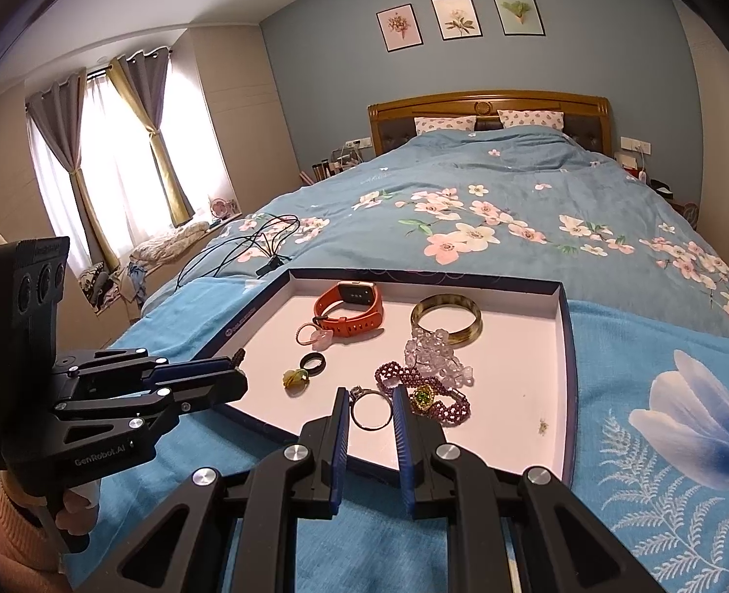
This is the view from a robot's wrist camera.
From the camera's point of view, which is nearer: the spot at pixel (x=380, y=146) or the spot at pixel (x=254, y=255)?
spot at pixel (x=254, y=255)
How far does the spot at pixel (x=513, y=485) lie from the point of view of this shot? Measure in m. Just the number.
0.063
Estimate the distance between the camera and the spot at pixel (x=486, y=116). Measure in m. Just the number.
1.645
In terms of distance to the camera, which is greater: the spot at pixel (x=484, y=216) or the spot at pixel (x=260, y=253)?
spot at pixel (x=260, y=253)
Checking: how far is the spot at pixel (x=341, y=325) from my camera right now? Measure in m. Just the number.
0.261
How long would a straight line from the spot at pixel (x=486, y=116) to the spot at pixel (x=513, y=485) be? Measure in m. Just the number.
2.177
